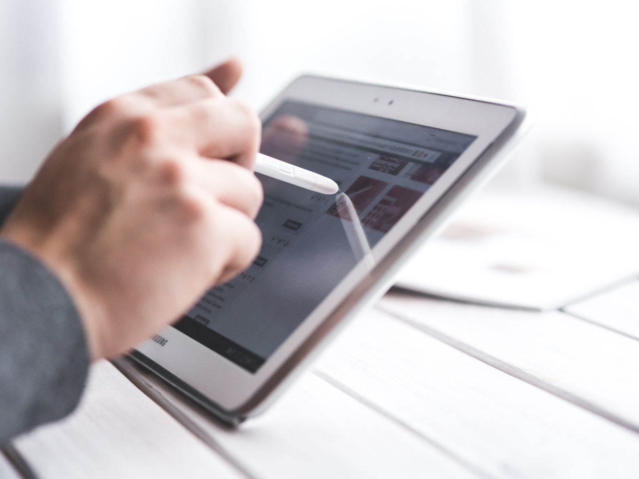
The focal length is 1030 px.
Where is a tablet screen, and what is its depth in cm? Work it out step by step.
Pixel: (317, 221)
Edge pixels: (215, 351), (399, 121)
Span in the image = √((399 - 215)² + (351 - 121)²) = 295 px
Real span ≈ 13.0 cm
Depth = focal length × real span / span in the image = 1030 × 13.0 / 295 = 45.4 cm
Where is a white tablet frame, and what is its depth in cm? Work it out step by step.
Pixel: (390, 251)
Edge pixels: (201, 401), (473, 98)
Span in the image = √((473 - 201)² + (401 - 98)²) = 407 px
Real span ≈ 17.0 cm
Depth = focal length × real span / span in the image = 1030 × 17.0 / 407 = 43.0 cm
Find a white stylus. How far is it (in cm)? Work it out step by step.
Pixel: (294, 175)
Edge pixels: (255, 161), (339, 190)
Span in the image = √((339 - 255)² + (190 - 161)²) = 89 px
Real span ≈ 3.9 cm
Depth = focal length × real span / span in the image = 1030 × 3.9 / 89 = 45.1 cm
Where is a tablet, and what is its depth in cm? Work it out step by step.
Pixel: (329, 232)
Edge pixels: (188, 392), (447, 95)
Span in the image = √((447 - 188)² + (392 - 95)²) = 394 px
Real span ≈ 17.1 cm
Depth = focal length × real span / span in the image = 1030 × 17.1 / 394 = 44.7 cm
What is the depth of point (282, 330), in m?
0.426
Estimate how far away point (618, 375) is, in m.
0.466
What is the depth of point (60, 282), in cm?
35.5
